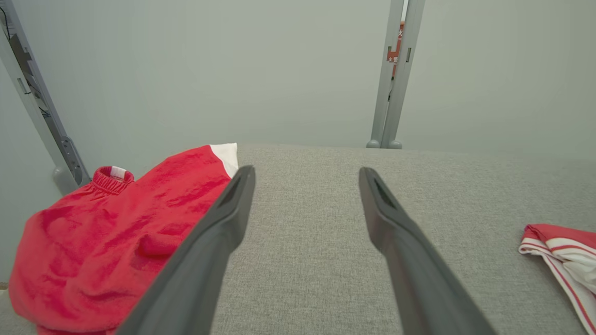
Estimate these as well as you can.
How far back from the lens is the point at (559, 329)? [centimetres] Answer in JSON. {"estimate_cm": 17.7}
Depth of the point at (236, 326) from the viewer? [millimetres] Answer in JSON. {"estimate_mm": 188}
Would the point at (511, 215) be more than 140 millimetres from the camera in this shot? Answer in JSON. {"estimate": true}
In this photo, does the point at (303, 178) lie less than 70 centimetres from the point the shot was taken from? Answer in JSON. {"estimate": true}
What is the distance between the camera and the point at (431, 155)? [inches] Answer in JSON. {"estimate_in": 16.2}
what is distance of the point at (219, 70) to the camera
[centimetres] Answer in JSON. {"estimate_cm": 68.0}
